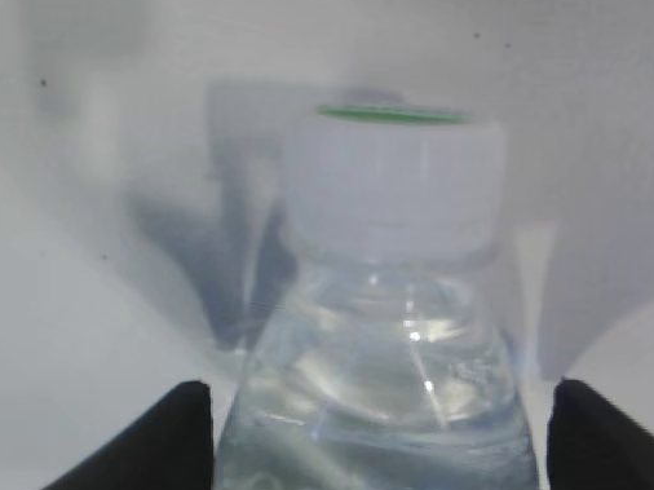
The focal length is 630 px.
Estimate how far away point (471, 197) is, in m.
0.122
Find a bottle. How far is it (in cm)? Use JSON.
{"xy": [375, 460], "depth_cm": 12.5}
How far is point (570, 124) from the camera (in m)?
0.118
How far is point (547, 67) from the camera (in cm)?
11.5
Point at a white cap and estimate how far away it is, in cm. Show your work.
Position in the image: (389, 184)
Opposite edges: (284, 184), (502, 184)
Span in the image = 502 - 284 = 218 px
True span: about 4.2 cm
Distance from the camera = focal length * true span / span in the image = 630 * 4.2 / 218 = 12.1 cm
